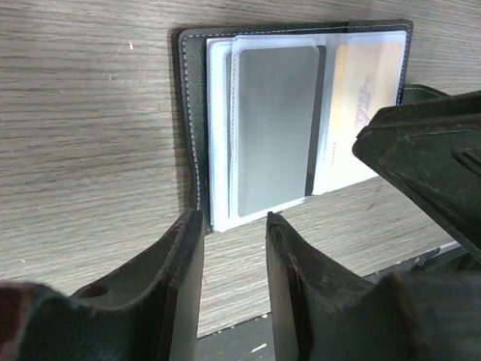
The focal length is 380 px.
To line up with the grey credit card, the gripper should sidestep right.
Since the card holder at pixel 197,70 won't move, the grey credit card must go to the left in the image to meet it.
